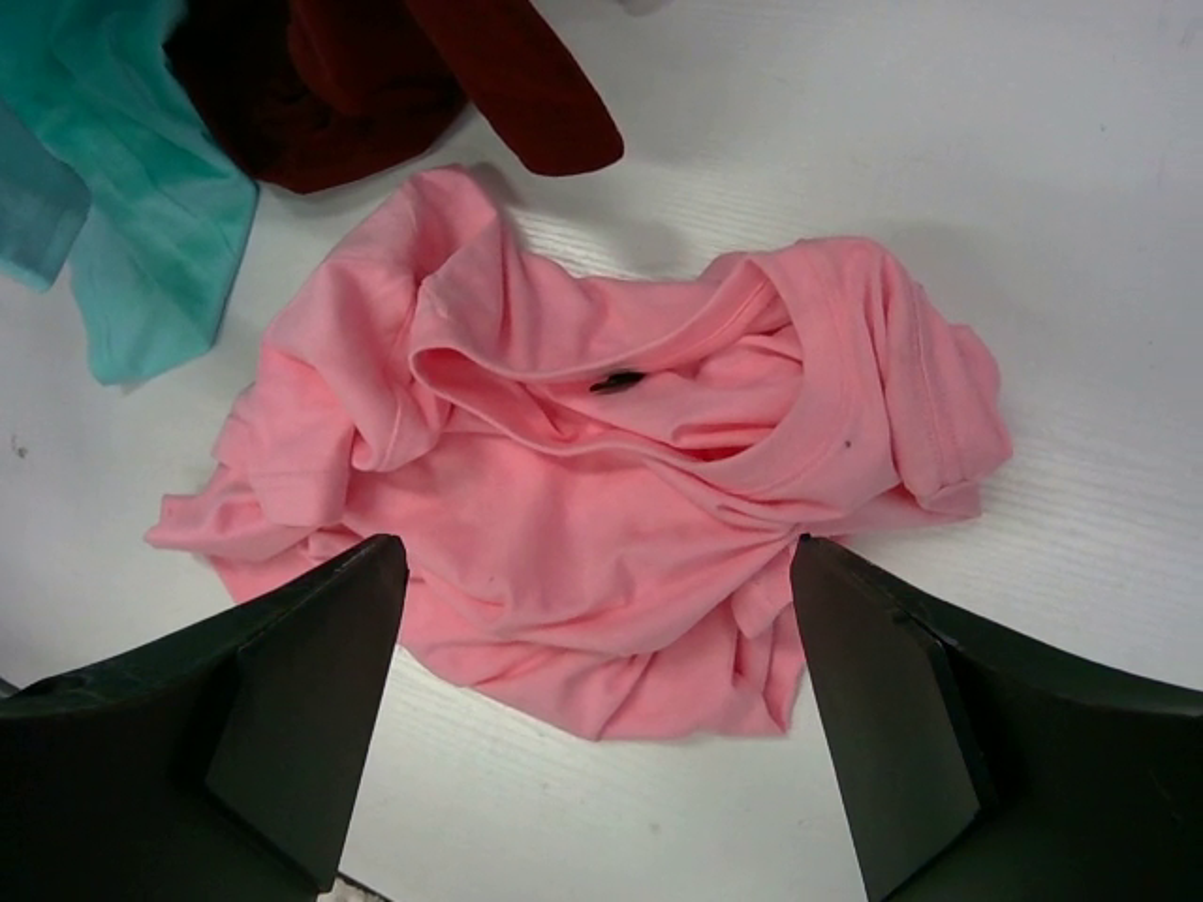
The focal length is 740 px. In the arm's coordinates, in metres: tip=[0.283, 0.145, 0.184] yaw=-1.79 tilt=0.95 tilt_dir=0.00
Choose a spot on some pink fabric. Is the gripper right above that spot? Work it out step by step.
Pink fabric: at (598, 540)
Going straight down, the gripper lands at: (707, 526)
Error right in the image: about -0.048 m
Error up in the image: about -0.007 m
Image right, in the arm's axes = (cos(yaw), sin(yaw)) = (cos(-1.79), sin(-1.79)) = (-0.217, -0.976)
Image up, in the arm's axes = (-sin(yaw), cos(yaw)) = (0.976, -0.217)
Move = error right * image right + error up * image up = -0.048 * (-0.217, -0.976) + (-0.007) * (0.976, -0.217) = (0.004, 0.048) m
Goal = tip + move = (0.283, 0.145) + (0.004, 0.048) = (0.287, 0.193) m
Length of the move = sqrt(0.004^2 + 0.048^2) = 0.048 m
Lined up (within 0.02 m)? 0.048 >= 0.02, so no
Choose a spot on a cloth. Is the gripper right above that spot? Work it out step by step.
Cloth: at (156, 254)
Going straight down, the gripper lands at: (707, 526)
Error right in the image: about -0.319 m
Error up in the image: about 0.150 m
Image right, in the arm's axes = (cos(yaw), sin(yaw)) = (cos(-1.79), sin(-1.79)) = (-0.217, -0.976)
Image up, in the arm's axes = (-sin(yaw), cos(yaw)) = (0.976, -0.217)
Move = error right * image right + error up * image up = -0.319 * (-0.217, -0.976) + 0.150 * (0.976, -0.217) = (0.216, 0.279) m
Goal = tip + move = (0.283, 0.145) + (0.216, 0.279) = (0.499, 0.424) m
Length of the move = sqrt(0.216^2 + 0.279^2) = 0.353 m
Lined up (within 0.02 m)? 0.353 >= 0.02, so no
